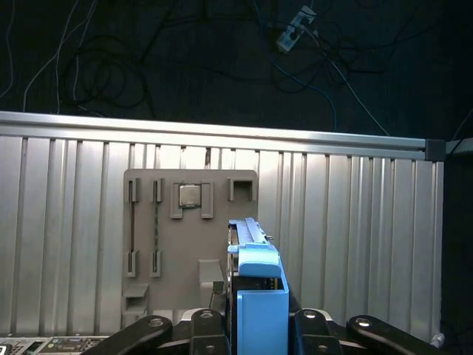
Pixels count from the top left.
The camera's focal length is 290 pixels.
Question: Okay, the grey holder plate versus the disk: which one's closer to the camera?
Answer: disk

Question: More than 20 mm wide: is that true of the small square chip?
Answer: yes

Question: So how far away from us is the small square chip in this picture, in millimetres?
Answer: 451

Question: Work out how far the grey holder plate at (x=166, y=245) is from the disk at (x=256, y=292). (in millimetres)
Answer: 366

